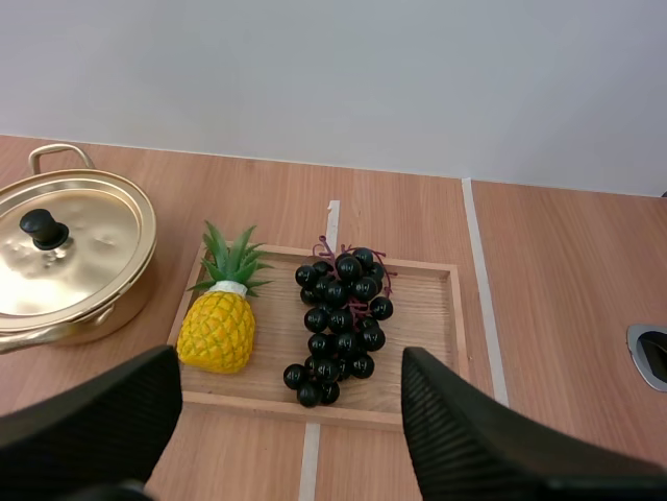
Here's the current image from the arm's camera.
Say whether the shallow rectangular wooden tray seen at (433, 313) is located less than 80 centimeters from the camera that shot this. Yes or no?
yes
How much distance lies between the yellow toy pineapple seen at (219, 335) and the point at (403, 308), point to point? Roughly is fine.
18 centimeters
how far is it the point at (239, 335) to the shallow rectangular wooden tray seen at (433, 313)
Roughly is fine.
19 centimeters
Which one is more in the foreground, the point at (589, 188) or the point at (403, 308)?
the point at (403, 308)
